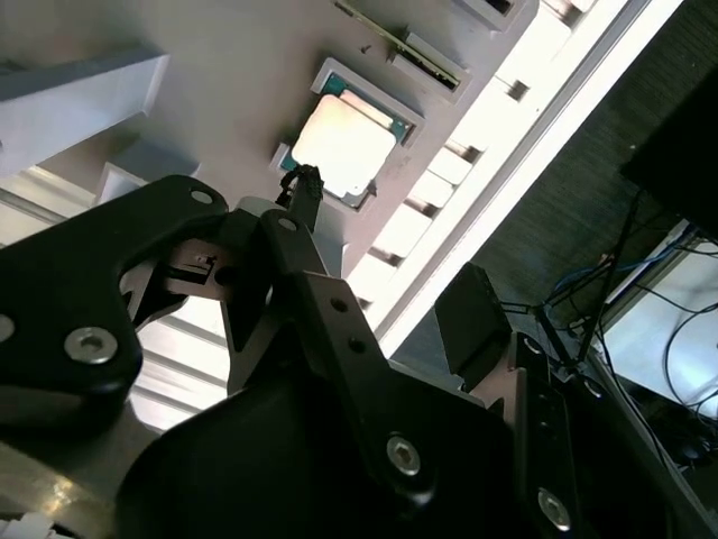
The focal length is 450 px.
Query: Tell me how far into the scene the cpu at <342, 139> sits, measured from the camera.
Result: 8.8 in.
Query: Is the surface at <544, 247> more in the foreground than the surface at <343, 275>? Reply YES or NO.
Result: NO.
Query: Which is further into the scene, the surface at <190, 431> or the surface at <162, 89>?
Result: The surface at <162, 89>.
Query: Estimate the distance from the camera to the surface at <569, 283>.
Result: 49.6 in.
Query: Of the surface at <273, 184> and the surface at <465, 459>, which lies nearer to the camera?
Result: The surface at <465, 459>.
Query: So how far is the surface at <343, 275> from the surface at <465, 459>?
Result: 8.4 in.
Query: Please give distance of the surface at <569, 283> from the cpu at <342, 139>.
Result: 47.5 in.
